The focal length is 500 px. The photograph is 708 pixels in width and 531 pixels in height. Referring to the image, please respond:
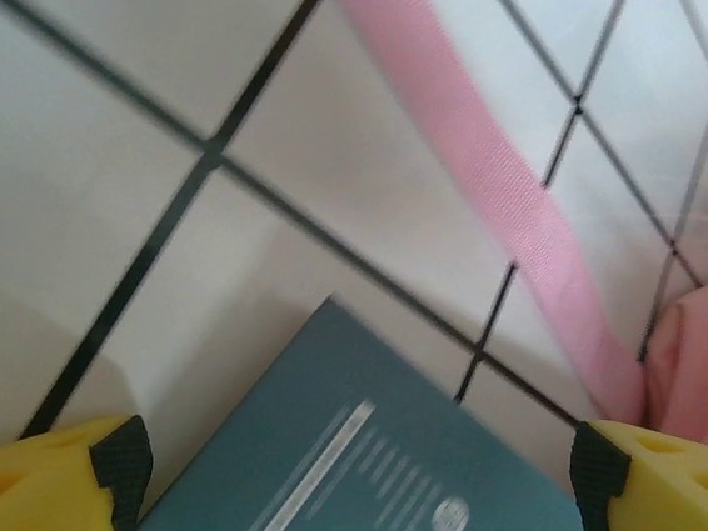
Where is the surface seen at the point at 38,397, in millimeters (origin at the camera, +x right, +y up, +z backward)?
(-57, -24, -88)

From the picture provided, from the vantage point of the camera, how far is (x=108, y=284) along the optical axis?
9.4cm

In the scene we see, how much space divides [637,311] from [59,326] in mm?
216

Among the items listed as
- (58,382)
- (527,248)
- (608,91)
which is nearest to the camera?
(58,382)

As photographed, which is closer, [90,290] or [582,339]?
[90,290]

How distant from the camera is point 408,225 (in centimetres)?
13.7

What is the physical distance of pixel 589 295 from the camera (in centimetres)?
19.1

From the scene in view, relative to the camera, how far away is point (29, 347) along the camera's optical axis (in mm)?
87

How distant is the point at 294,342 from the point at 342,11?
0.082m

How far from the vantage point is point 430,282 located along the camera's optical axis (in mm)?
142

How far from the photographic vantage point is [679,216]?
0.235 meters

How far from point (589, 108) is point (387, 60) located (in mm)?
99

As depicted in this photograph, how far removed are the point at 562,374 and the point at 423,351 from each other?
7.2 cm

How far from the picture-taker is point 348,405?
0.329 feet

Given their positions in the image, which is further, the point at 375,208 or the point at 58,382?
the point at 375,208

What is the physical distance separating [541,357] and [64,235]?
5.95 inches

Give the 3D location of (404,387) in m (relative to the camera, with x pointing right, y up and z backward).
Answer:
(0.011, -0.026, -0.105)

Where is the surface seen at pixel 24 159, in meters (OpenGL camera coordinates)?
(-0.058, 0.019, -0.085)

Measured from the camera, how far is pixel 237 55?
0.349 feet

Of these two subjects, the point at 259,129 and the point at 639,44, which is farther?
the point at 639,44

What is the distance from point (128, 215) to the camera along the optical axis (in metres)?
0.095

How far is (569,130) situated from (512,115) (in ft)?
0.109

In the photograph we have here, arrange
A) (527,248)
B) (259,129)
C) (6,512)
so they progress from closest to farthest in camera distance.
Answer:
1. (6,512)
2. (259,129)
3. (527,248)
